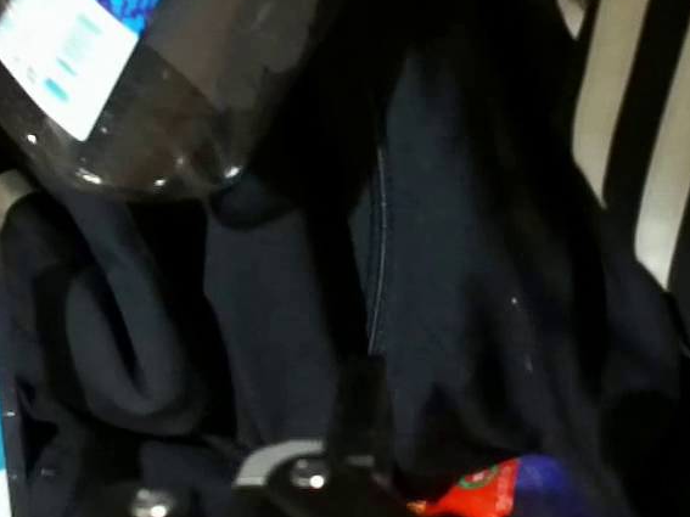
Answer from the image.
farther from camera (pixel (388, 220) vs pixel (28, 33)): Pixel (388, 220)
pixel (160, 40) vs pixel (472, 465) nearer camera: Pixel (160, 40)
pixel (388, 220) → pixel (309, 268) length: 1 inch
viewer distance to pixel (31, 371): 12 inches
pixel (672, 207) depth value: 7 inches
